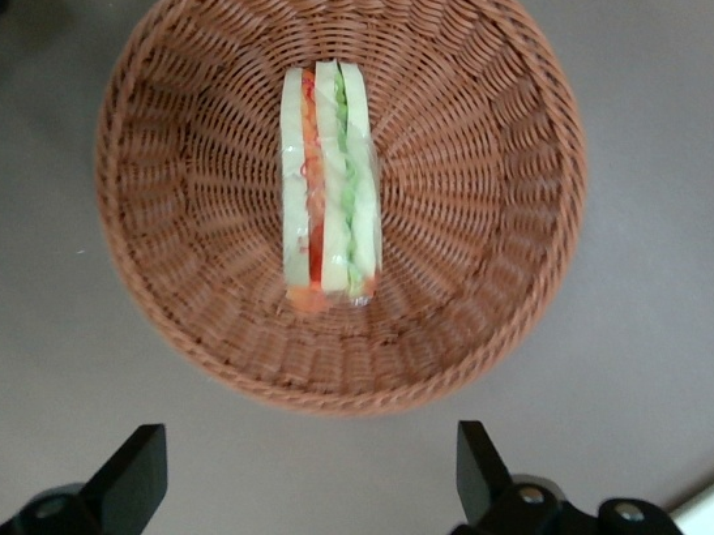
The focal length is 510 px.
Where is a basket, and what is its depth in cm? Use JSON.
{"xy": [483, 78], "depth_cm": 32.0}
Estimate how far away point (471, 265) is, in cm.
35.4
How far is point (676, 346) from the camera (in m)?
0.38
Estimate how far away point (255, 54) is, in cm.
32.6
